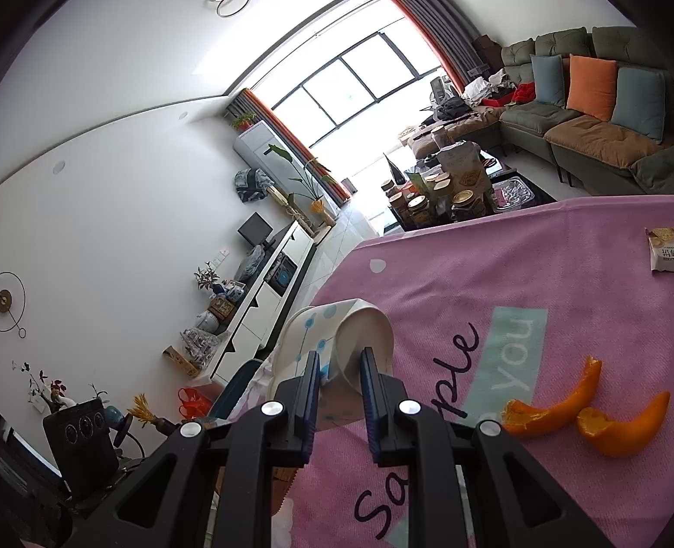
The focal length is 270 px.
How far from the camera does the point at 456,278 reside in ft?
0.758

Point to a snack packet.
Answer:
(665,249)

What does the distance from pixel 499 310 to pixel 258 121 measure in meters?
3.748

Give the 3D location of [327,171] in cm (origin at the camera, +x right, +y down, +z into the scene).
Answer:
(-13.3, -136.8, 337.5)

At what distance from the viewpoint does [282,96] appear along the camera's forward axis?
3.911 metres

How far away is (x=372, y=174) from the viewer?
397.8 centimetres

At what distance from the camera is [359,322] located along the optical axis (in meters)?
0.118

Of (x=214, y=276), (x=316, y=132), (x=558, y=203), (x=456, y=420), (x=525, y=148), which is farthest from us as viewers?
(x=316, y=132)

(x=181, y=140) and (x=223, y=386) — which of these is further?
(x=181, y=140)

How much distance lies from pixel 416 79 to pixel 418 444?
5018mm

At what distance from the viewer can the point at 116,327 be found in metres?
1.320

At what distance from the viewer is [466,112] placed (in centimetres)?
197.4

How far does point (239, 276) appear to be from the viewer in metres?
2.282

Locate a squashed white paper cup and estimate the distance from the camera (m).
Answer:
(337,336), 0.111 m

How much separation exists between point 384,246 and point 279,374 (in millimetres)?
268

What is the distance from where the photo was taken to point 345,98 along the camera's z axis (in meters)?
4.047

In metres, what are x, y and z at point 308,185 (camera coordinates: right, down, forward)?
(-0.360, -1.123, 3.236)

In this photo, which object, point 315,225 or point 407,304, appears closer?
point 407,304

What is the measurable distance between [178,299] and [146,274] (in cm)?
33.7
